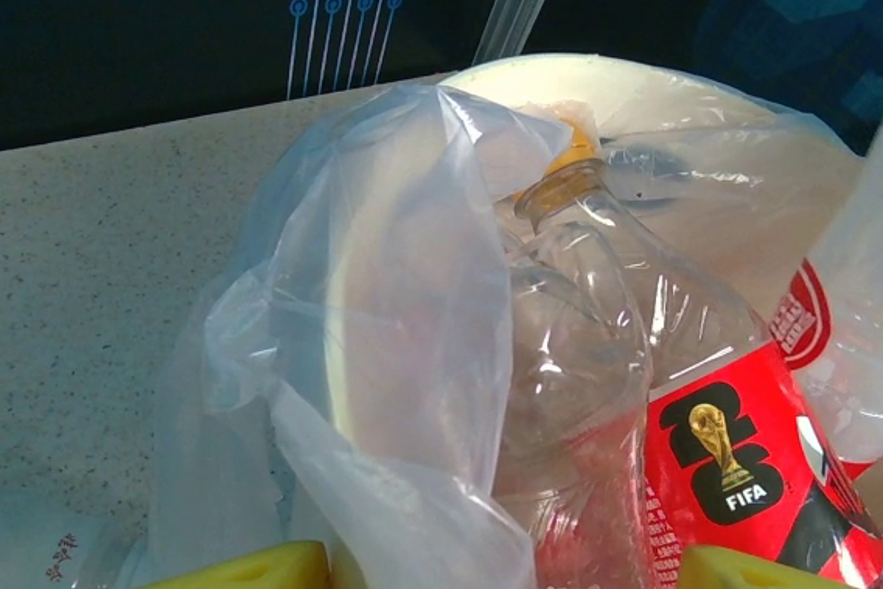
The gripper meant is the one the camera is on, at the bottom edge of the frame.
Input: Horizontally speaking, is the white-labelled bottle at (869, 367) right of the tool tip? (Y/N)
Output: Y
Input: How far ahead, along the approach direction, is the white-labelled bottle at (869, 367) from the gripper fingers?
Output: 9.8 centimeters
